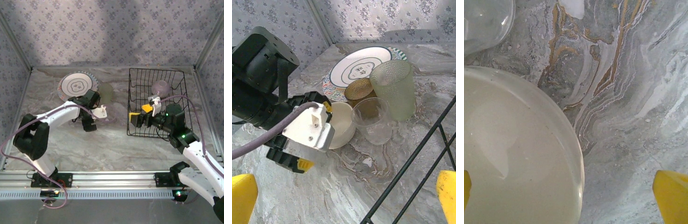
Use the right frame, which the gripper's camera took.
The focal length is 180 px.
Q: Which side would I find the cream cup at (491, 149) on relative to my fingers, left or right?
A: left
